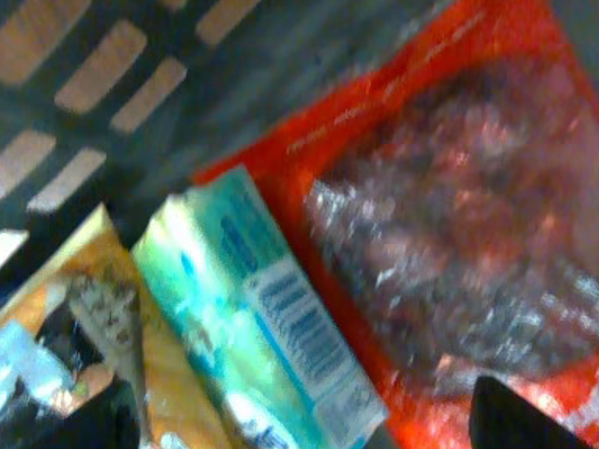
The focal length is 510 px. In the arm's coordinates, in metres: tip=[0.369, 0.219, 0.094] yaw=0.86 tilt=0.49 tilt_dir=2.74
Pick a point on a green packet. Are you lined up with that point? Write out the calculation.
Green packet: at (266, 348)
Where the gripper would land: (340, 330)
Offset right in the picture ≈ -0.015 m
Offset up in the picture ≈ 0.003 m
Picture right, in the arm's axes = (cos(yaw), sin(yaw)) = (cos(0.86), sin(0.86)) = (0.652, 0.758)
Picture up, in the arm's axes = (-sin(yaw), cos(yaw)) = (-0.758, 0.652)
Move = offset right × picture right + offset up × picture up = -0.015 × (0.652, 0.758) + 0.003 × (-0.758, 0.652) = (-0.012, -0.009) m
Target = tip + move = (0.369, 0.219) + (-0.012, -0.009) = (0.357, 0.210) m
Length of the move = √((-0.012)² + (-0.009)²) = 0.015 m
Lined up (within 0.02 m)? 0.015 < 0.02, so yes
